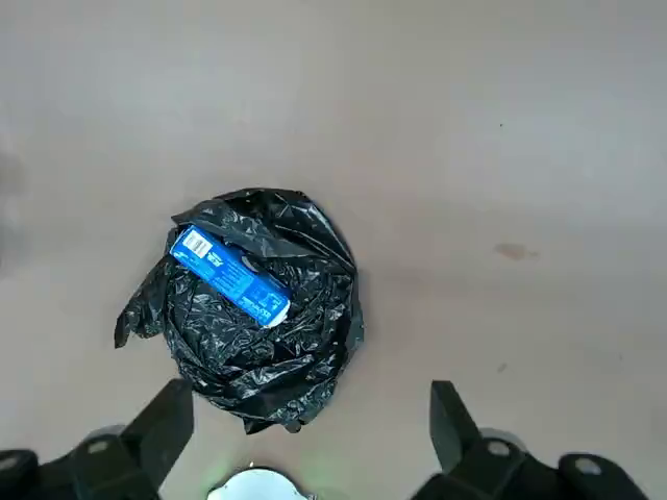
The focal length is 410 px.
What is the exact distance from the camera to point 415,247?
0.628 metres

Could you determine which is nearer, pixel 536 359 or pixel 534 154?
pixel 534 154

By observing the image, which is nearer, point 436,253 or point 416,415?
point 436,253

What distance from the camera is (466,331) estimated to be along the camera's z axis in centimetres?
66.5

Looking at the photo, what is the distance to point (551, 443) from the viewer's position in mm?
723

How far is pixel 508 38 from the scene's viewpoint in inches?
21.74

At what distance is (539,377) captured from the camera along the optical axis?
687 millimetres

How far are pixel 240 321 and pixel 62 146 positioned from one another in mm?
368

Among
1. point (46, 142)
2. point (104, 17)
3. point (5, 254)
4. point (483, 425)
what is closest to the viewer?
point (104, 17)

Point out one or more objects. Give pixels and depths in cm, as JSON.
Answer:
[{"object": "black bag", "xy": [240, 357], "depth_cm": 66.0}, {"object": "blue packet", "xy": [229, 276], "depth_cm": 57.4}]

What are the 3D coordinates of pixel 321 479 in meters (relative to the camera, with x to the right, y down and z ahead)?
(-0.025, 0.412, 0.738)

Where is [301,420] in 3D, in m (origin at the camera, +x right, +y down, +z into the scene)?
(-0.052, 0.255, 0.625)

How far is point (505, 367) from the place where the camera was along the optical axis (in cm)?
68.2

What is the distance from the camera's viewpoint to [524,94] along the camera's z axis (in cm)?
57.1

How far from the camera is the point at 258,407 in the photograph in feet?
2.068

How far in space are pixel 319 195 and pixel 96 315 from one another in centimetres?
41.3

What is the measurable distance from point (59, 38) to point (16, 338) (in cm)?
47.3

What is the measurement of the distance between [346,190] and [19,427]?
27.73 inches
